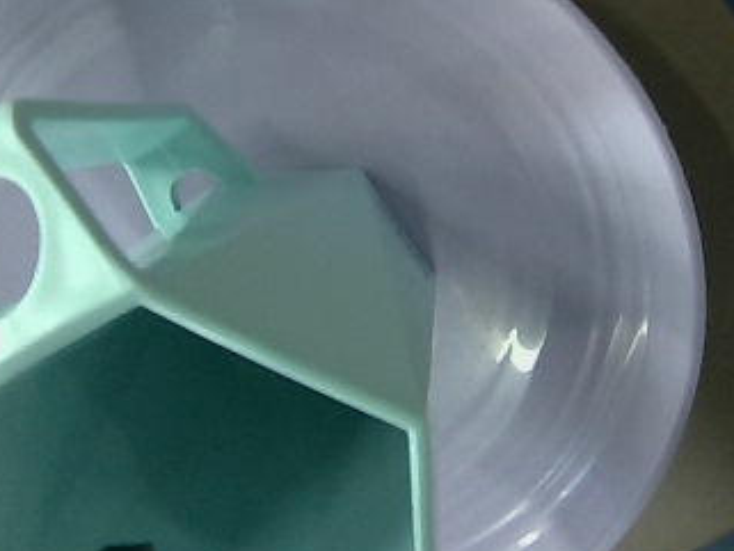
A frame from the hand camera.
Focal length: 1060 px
The z-distance from the camera to the surface at <488, 33> is 0.224 metres.
From the lens, the surface at <200, 481> is about 0.228 metres away.
From the lens, the surface at <712, 90> is about 0.235 metres away.
In the real scene, the surface at <618, 323> and the surface at <435, 266> are separated by 0.045 metres, point to point.
The surface at <659, 17> has a depth from the camera of 0.230 metres.
The surface at <643, 490> lies at roughly 0.246 metres from the camera.
In this image, the depth of the surface at <618, 323> is roughly 0.246 metres.
